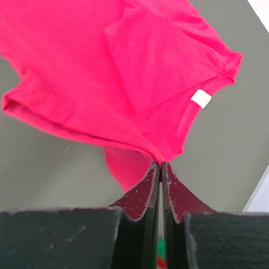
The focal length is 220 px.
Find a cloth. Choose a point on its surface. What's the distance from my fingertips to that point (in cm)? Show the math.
Where the fingertips would meet: at (161, 166), depth ~ 14.9 cm
Cloth: at (116, 73), depth ~ 33.4 cm
Forward = object depth - fingertip depth = 33.4 - 14.9 = 18.5 cm
Right of the fingertips ~ -7.3 cm
Down from the fingertips ~ -11.6 cm
Total distance = sqrt(forward**2 + right**2 + down**2) = sqrt(18.5**2 + (-7.3)**2 + (-11.6)**2) = 23.0 cm
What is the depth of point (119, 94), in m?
0.335
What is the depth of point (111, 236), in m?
0.031
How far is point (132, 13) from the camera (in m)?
0.341
